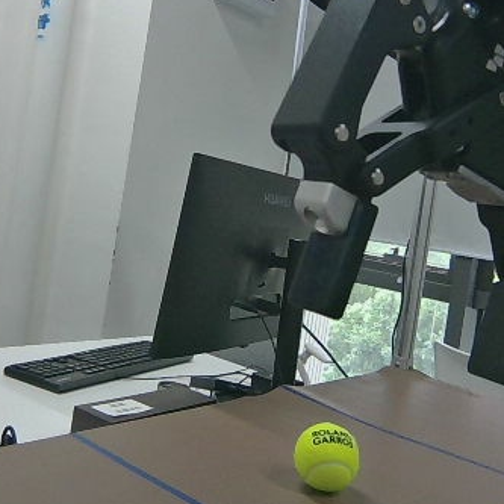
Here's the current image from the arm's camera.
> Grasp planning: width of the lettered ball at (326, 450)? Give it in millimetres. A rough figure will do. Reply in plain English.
About 67 millimeters.
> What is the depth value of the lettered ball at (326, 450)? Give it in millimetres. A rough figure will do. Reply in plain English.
Somewhere near 717 millimeters.
